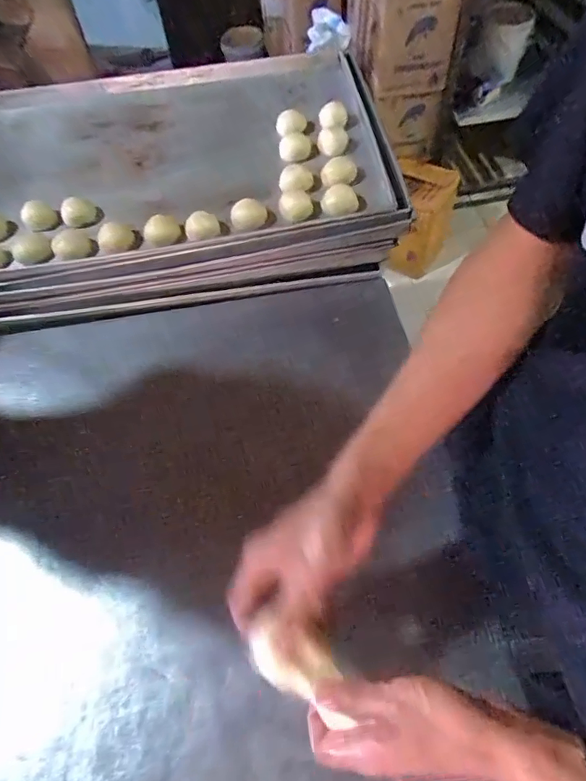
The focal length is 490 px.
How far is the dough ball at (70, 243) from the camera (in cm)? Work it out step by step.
Endpoints: (50, 245), (95, 245)
True size ≈ 6.1 cm
Apparent size = 95 − 50 = 45 px
Distance = focal length × true size / apparent size = 490 × 6.1 / 45 = 66.4 cm
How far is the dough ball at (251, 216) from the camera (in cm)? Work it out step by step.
Endpoints: (230, 214), (268, 214)
True size ≈ 5.4 cm
Apparent size = 268 − 230 = 38 px
Distance = focal length × true size / apparent size = 490 × 5.4 / 38 = 69.6 cm
